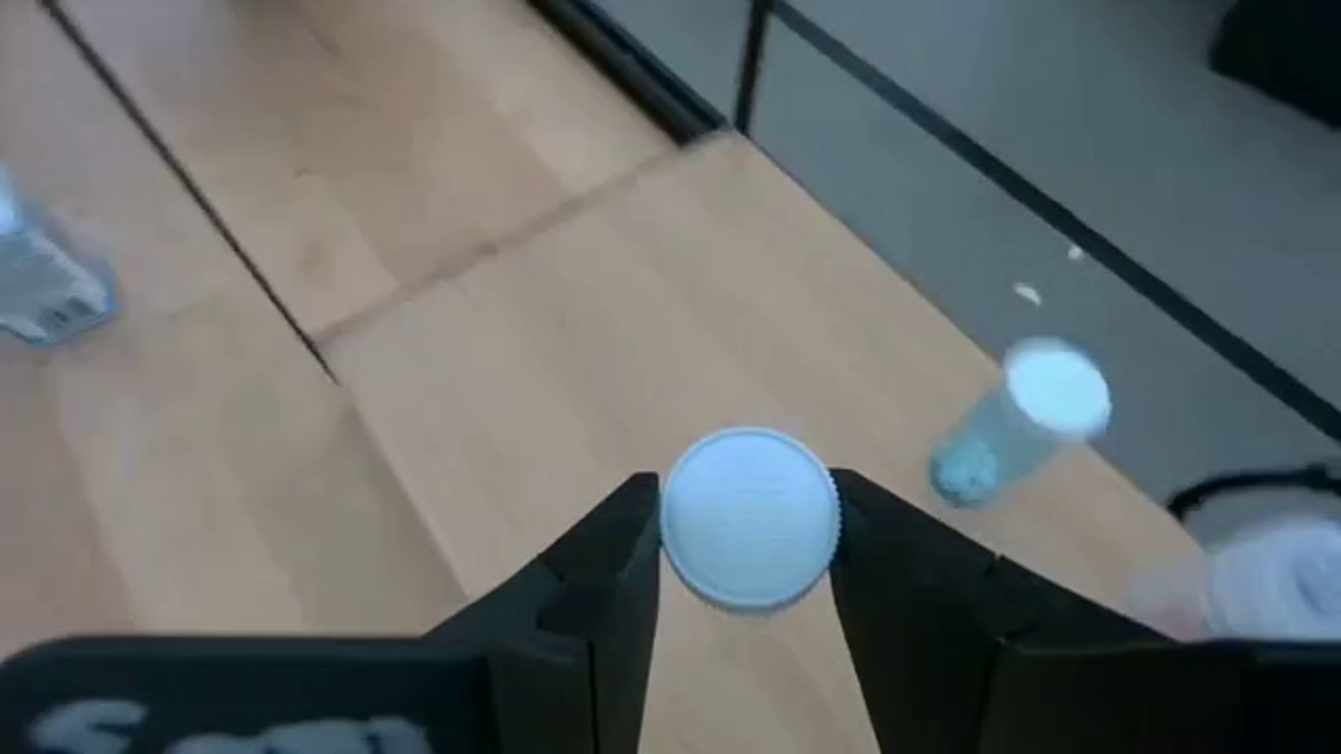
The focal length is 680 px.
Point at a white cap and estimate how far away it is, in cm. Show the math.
Position in the image: (751, 514)
Edge pixels: (750, 428), (750, 610)
Apparent size = 610 - 428 = 182 px
Physical size ≈ 2.6 cm
Depth = focal length * physical size / apparent size = 680 * 2.6 / 182 = 9.7 cm
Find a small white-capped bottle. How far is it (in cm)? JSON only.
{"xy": [1044, 409], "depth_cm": 16.7}
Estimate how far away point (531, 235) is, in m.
0.268
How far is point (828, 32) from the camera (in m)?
1.761
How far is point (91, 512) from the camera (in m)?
0.254
